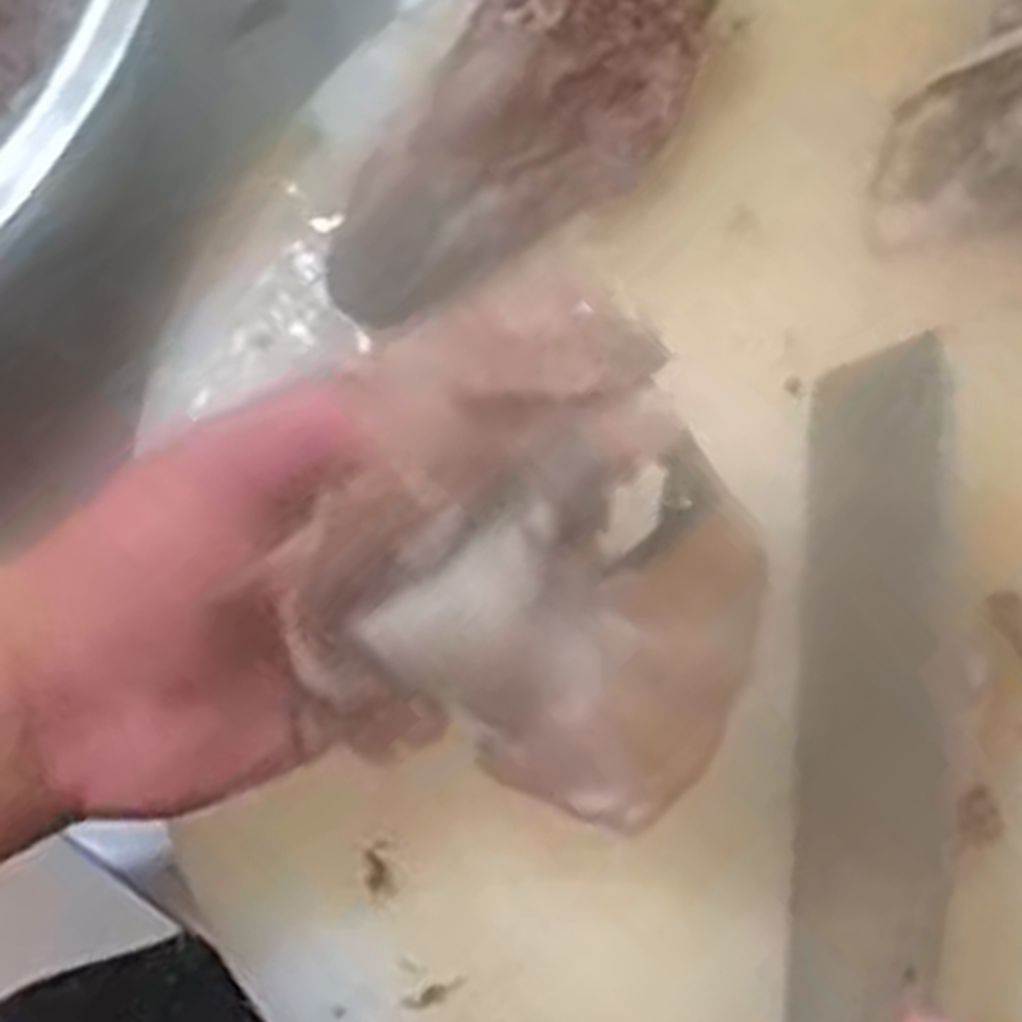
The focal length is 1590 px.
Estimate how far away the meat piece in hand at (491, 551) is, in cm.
37.9
